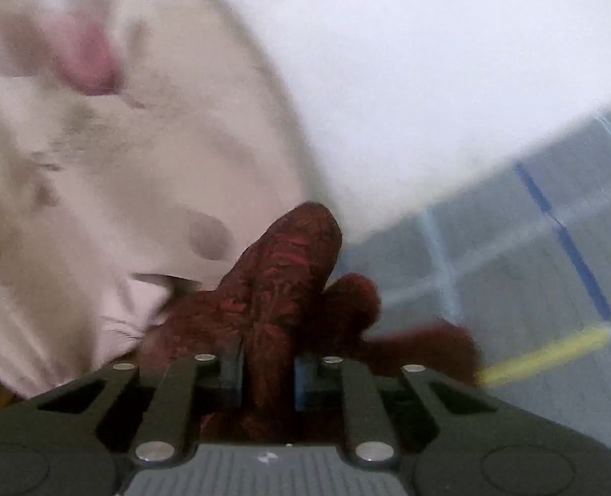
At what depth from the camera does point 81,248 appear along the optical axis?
555 mm

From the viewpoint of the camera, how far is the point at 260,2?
0.973 ft

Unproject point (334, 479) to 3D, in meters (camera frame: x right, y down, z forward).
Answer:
(0.005, 0.037, 0.051)

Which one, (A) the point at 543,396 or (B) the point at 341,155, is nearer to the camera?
(A) the point at 543,396

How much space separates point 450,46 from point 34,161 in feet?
1.52

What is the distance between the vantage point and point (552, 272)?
0.710 feet

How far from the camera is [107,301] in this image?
0.59 metres

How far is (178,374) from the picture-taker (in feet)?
0.27

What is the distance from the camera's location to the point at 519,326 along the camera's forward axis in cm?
20.8

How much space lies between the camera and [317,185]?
15.43 inches

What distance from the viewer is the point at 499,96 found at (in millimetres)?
302

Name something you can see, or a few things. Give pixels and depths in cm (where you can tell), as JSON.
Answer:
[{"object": "red garment", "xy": [285, 270]}, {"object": "checked sheet", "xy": [546, 270], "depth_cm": 22.2}]

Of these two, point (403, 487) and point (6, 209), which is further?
point (6, 209)

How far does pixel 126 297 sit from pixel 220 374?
1.787ft

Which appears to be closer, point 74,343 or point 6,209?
point 6,209

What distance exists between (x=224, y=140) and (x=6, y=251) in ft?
1.49

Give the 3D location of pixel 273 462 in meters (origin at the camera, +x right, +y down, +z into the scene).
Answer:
(-0.005, 0.036, 0.055)

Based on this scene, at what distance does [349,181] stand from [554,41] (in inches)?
10.46
